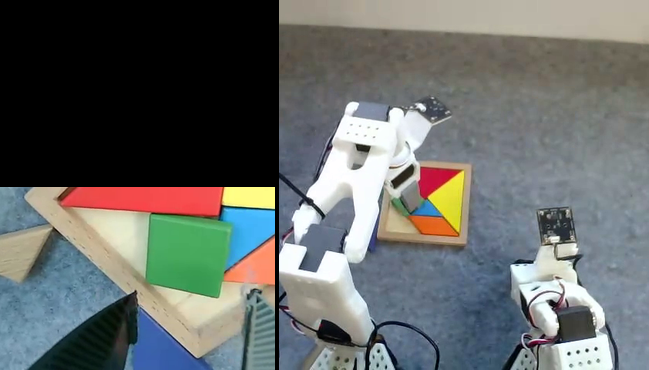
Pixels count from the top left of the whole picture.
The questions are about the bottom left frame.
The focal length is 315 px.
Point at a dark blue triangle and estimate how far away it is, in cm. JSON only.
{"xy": [167, 349], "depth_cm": 16.8}
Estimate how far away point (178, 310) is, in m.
0.17
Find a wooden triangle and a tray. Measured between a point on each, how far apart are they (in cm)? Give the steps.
Wooden triangle: pixel (11, 252), depth ≈ 14.3 cm
Tray: pixel (83, 237), depth ≈ 14.0 cm
Difference across the image ≈ 3.4 cm
Depth difference = 14.3 − 14.0 = 0.3 cm
Straight-line distance = √(difference across the image² + depth difference²) = √(3.4² + 0.3²) = 3.4 cm
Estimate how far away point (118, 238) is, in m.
0.15
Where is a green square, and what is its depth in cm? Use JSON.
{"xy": [188, 255], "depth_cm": 14.0}
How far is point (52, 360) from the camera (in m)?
0.09
